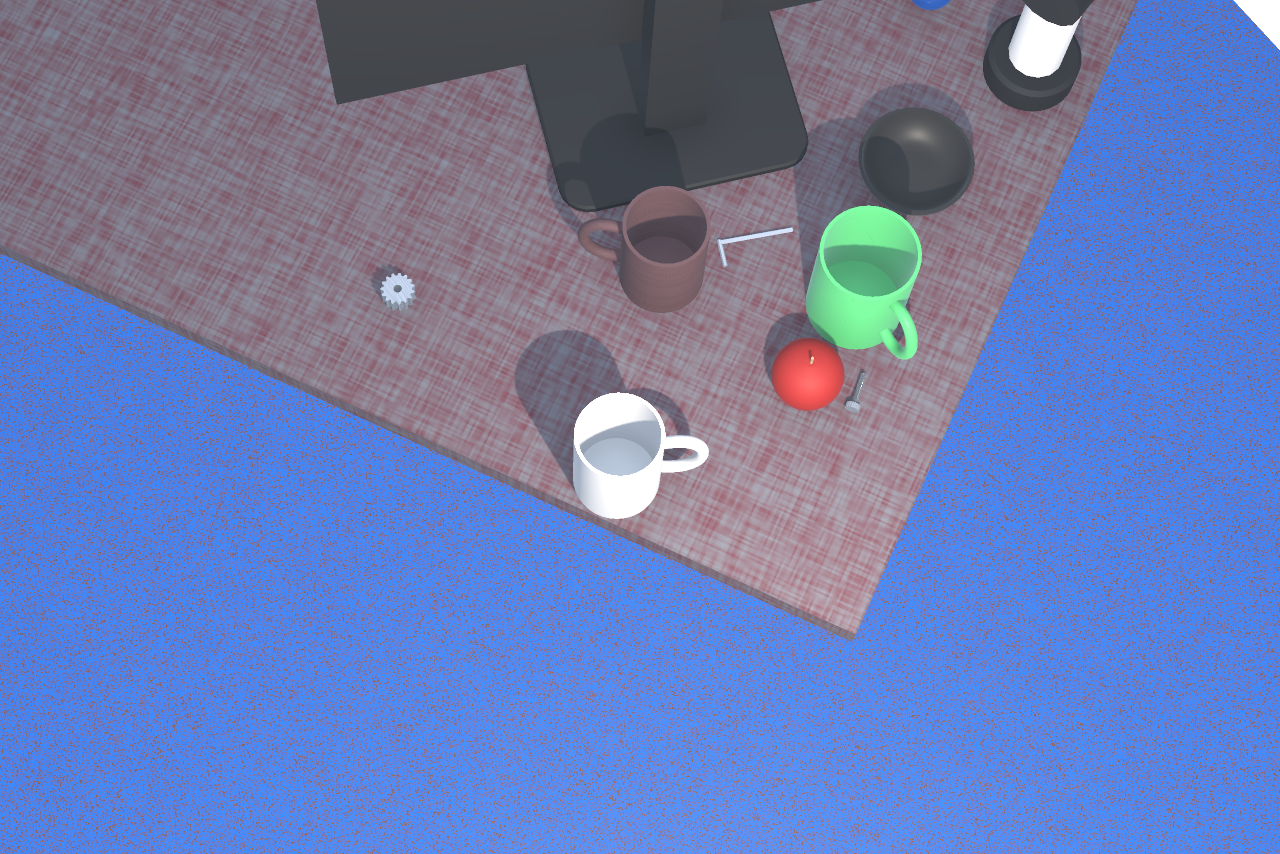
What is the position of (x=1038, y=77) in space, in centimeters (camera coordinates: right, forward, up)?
(34.2, 199.2, 30.0)

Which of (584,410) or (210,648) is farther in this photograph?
(210,648)

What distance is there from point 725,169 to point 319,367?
384mm

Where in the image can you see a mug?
[622, 450]

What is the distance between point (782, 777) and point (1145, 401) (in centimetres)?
62.9

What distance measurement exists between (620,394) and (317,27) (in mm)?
469

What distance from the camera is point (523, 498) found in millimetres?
2685

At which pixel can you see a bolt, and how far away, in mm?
(853, 403), 1916 mm

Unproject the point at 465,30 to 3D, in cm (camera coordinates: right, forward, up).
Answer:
(-13.5, 179.0, 30.6)

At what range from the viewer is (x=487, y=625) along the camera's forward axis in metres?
2.635

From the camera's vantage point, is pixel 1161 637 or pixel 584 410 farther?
pixel 1161 637

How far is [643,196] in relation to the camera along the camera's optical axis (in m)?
1.876

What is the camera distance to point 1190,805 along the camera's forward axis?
102.19 inches

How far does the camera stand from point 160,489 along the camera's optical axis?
8.771 ft

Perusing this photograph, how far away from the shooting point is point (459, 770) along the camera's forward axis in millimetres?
2580

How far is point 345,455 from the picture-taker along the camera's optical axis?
2694 mm

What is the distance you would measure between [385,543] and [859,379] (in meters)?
0.891

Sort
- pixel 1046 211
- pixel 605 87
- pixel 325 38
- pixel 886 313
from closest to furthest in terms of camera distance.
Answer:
pixel 325 38 → pixel 886 313 → pixel 605 87 → pixel 1046 211

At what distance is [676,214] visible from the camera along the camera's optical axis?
191.9cm
